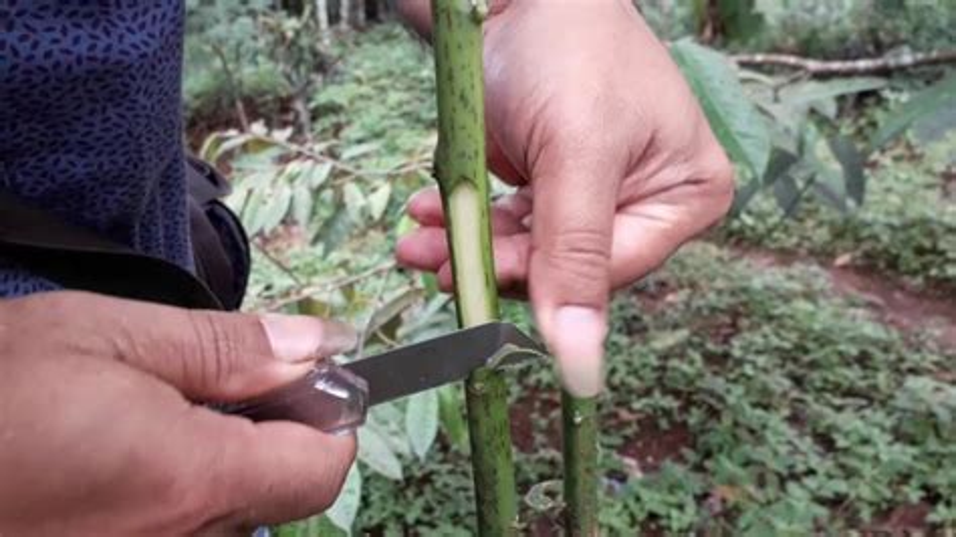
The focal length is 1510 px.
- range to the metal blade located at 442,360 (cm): 38.0
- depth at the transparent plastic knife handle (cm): 36.2
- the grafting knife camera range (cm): 38.2
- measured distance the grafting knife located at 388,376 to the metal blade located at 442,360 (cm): 1.5
